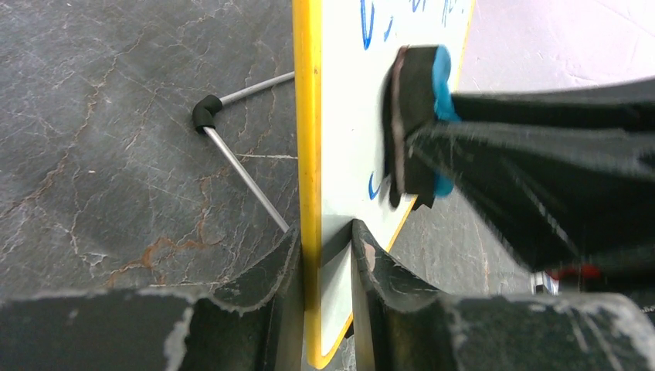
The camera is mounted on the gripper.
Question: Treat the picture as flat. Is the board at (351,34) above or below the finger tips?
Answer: above

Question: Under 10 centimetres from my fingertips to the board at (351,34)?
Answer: yes

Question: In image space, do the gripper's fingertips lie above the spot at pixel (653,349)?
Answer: yes

